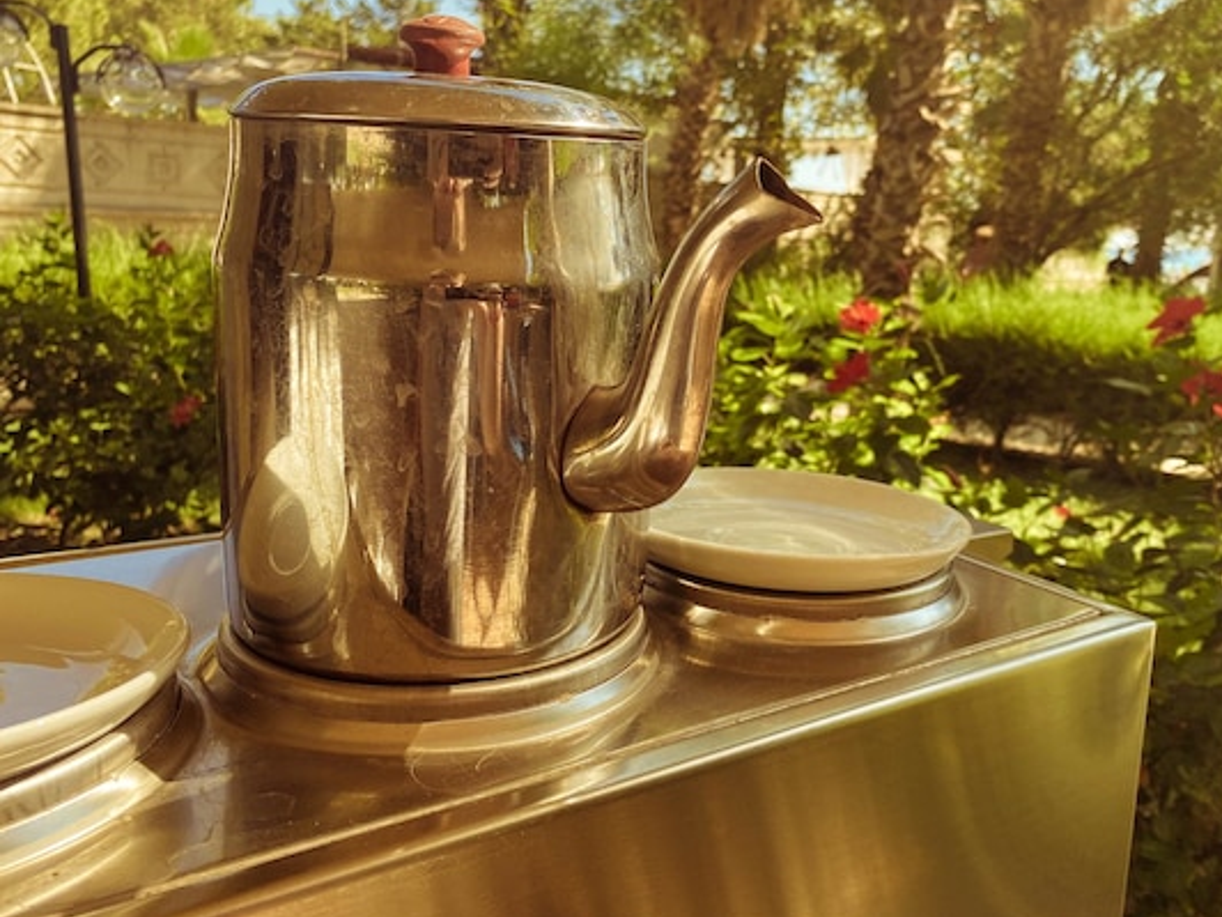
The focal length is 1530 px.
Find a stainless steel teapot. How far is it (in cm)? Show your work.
Position in the image: (455, 366)
Opposite edges: (405, 679), (478, 35)
Size in the image = √((478 − 405)² + (679 − 35)²) = 648 px
Actual size ≈ 27.0 cm
Depth = focal length × actual size / size in the image = 1530 × 27.0 / 648 = 63.8 cm
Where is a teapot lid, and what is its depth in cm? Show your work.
Position in the image: (437, 95)
Opposite edges: (253, 86), (639, 122)
Size in the image = √((639 − 253)² + (122 − 86)²) = 388 px
Actual size ≈ 16.0 cm
Depth = focal length × actual size / size in the image = 1530 × 16.0 / 388 = 63.1 cm
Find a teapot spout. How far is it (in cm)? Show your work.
Position in the image: (674, 352)
Opposite edges: (596, 509), (770, 168)
Size in the image = √((770 − 596)² + (509 − 168)²) = 383 px
Actual size ≈ 16.7 cm
Depth = focal length × actual size / size in the image = 1530 × 16.7 / 383 = 66.7 cm
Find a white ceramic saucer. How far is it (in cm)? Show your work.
Position in the image: (802, 532)
Opposite edges: (651, 525), (968, 538)
Size in the image = √((968 − 651)² + (538 − 525)²) = 317 px
Actual size ≈ 17.3 cm
Depth = focal length × actual size / size in the image = 1530 × 17.3 / 317 = 83.5 cm
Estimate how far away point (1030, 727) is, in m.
0.733
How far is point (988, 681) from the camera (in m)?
0.712
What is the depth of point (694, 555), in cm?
78.1
